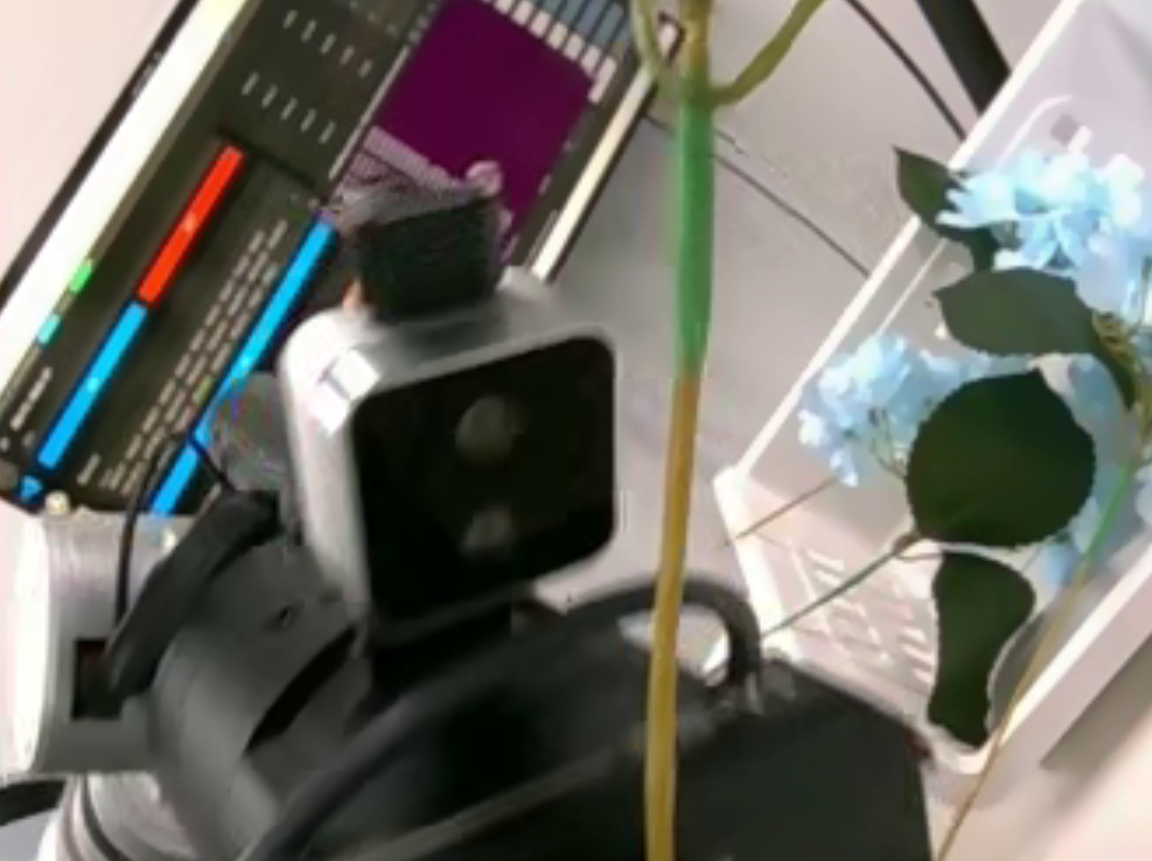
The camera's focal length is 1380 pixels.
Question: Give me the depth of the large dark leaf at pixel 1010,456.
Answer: Approx. 64.0 cm

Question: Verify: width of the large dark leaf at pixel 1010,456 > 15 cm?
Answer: No

